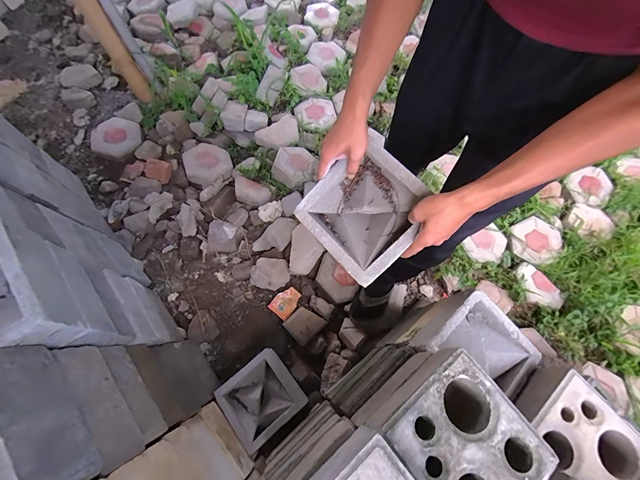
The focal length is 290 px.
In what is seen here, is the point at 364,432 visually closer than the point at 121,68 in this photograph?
Yes

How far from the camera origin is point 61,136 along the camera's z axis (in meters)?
1.275

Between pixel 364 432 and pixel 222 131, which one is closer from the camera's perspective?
pixel 364 432

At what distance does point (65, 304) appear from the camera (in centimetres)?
45.1

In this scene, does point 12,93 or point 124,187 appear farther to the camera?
point 12,93

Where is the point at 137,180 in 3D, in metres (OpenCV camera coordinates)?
(-0.742, -0.241, 1.172)

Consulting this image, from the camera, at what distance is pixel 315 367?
0.976 metres

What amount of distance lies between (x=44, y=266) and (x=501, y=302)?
4.360 feet

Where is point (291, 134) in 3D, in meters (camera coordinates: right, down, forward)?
(-0.137, -0.503, 1.381)

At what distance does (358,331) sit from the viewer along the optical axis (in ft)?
3.297

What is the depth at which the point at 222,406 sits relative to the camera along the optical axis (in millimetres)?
849

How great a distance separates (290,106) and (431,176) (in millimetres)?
780

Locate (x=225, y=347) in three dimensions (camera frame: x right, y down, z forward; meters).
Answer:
(-0.329, 0.374, 1.004)

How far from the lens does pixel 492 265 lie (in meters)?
1.161

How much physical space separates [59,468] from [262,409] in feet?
1.977

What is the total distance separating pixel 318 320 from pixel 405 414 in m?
0.606

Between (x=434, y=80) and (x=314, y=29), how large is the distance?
1563 mm

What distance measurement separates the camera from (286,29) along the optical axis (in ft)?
5.636

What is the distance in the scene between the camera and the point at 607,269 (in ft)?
3.612

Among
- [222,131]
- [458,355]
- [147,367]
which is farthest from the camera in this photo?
[222,131]

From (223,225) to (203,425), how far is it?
0.704 meters

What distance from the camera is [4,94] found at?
4.360ft

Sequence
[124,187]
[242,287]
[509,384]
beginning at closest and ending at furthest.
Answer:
[509,384]
[242,287]
[124,187]
